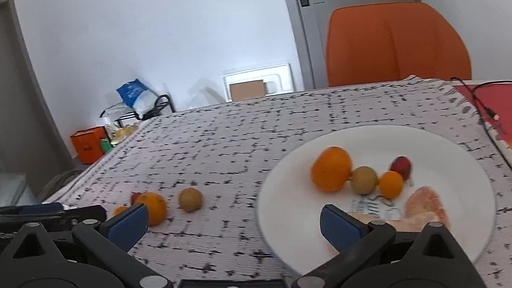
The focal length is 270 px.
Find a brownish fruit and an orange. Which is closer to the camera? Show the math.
Brownish fruit: at (190, 196), depth ≈ 28.2 cm
Orange: at (332, 167), depth ≈ 23.2 cm
Comparison: 23.2 < 28.2
Closer to the camera: orange
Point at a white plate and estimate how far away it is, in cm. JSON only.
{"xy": [290, 203], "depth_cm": 22.8}
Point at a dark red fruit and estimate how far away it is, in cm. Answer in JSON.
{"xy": [401, 164], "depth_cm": 21.4}
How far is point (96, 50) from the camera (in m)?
1.975
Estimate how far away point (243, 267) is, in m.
0.202
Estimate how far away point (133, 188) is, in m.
0.354
